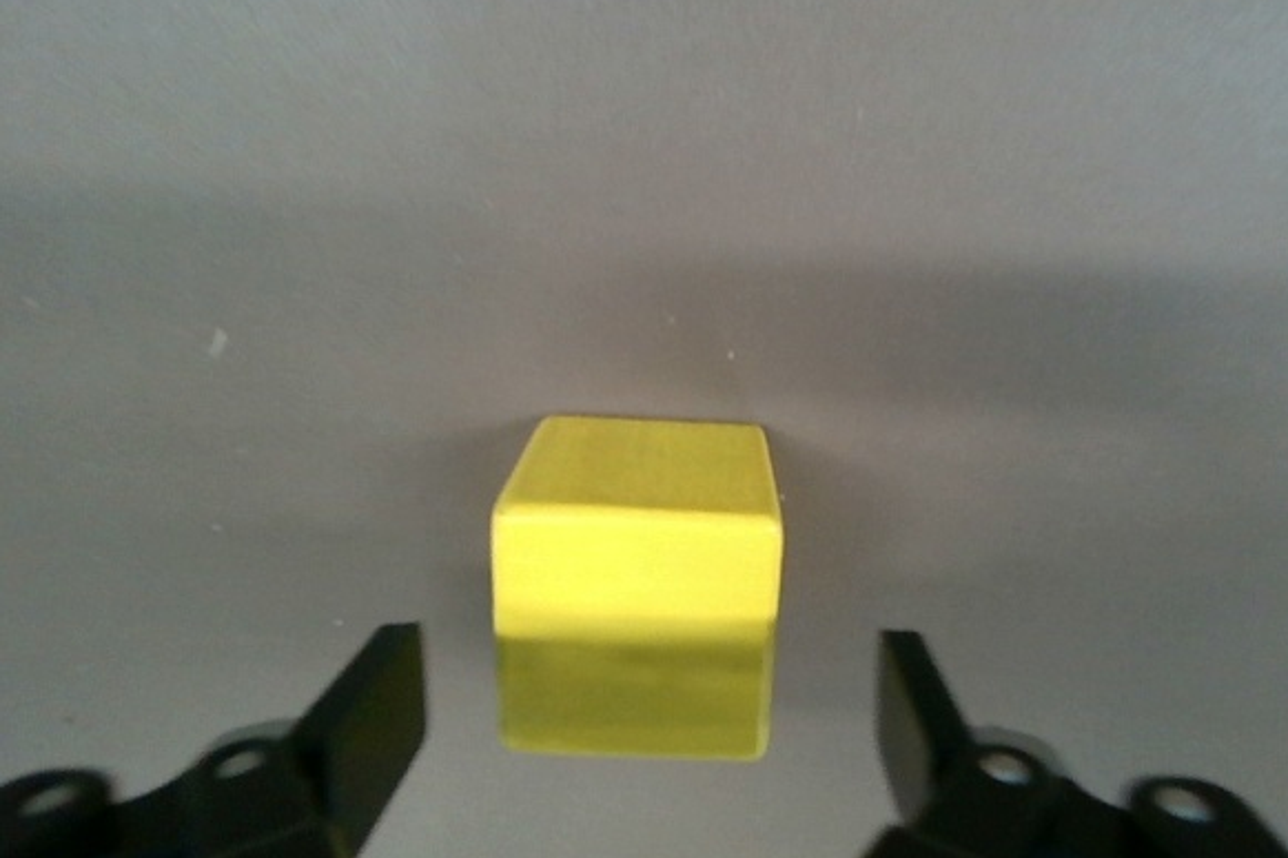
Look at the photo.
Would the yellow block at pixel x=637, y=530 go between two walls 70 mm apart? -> Yes.
